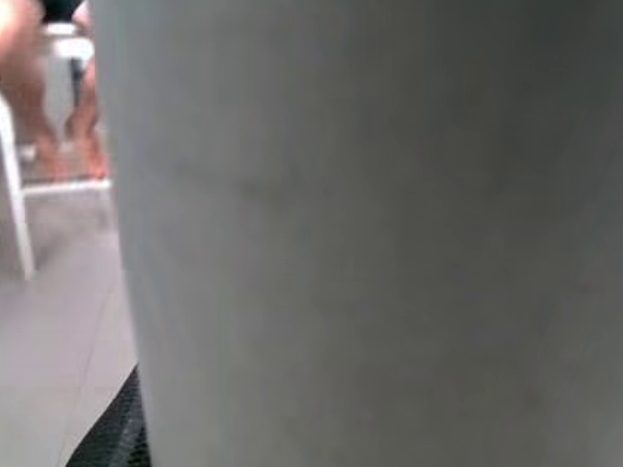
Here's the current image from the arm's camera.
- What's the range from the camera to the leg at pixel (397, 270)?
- about 1.8 inches
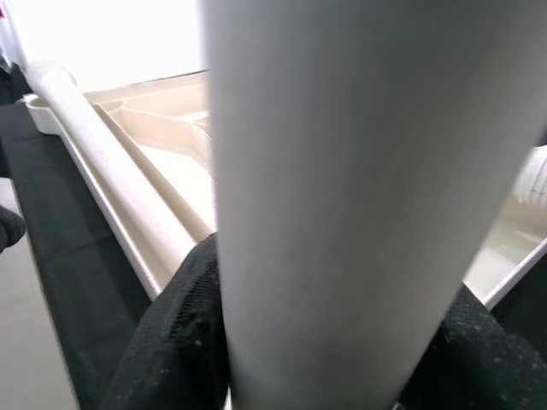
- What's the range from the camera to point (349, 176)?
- about 1.9 inches
